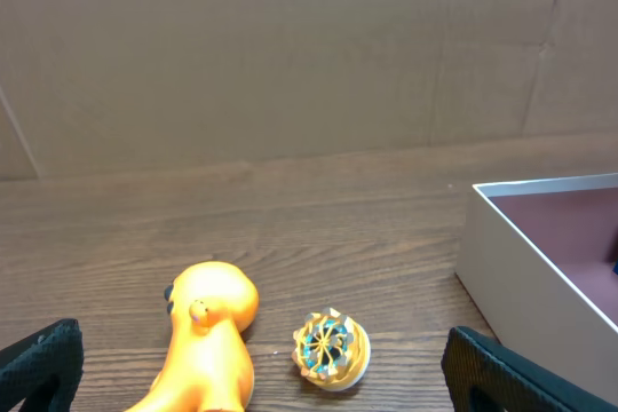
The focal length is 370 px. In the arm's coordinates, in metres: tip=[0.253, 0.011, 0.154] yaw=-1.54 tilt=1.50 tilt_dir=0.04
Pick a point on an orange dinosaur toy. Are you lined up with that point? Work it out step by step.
Orange dinosaur toy: pixel (204, 381)
Where the gripper would land if lowered vertically: below the image
Error right in the image ≈ -0.042 m
Error up in the image ≈ 0.062 m
Image right, in the arm's axes = (cos(yaw), sin(yaw)) = (cos(-1.54), sin(-1.54)) = (0.031, -1.000)
Image up, in the arm's axes = (-sin(yaw), cos(yaw)) = (1.000, 0.031)
Move = error right · image right + error up · image up = -0.042 · (0.031, -1.000) + 0.062 · (1.000, 0.031) = (0.061, 0.044) m
Target = tip + move = (0.253, 0.011) + (0.061, 0.044) = (0.314, 0.055) m
Length of the move = √(0.061² + 0.044²) = 0.075 m
Lined up (within 0.02 m)? 0.075 ≥ 0.02, so no
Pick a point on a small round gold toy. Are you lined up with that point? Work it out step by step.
Small round gold toy: pixel (331, 354)
Where the gripper would land if lowered vertically: below the image
Error right in the image ≈ 0.032 m
Error up in the image ≈ 0.098 m
Image right, in the arm's axes = (cos(yaw), sin(yaw)) = (cos(-1.54), sin(-1.54)) = (0.031, -1.000)
Image up, in the arm's axes = (-sin(yaw), cos(yaw)) = (1.000, 0.031)
Move = error right · image right + error up · image up = 0.032 · (0.031, -1.000) + 0.098 · (1.000, 0.031) = (0.099, -0.029) m
Target = tip + move = (0.253, 0.011) + (0.099, -0.029) = (0.352, -0.018) m
Length of the move = √(0.099² + (-0.029)²) = 0.103 m
Lined up (within 0.02 m)? 0.103 ≥ 0.02, so no
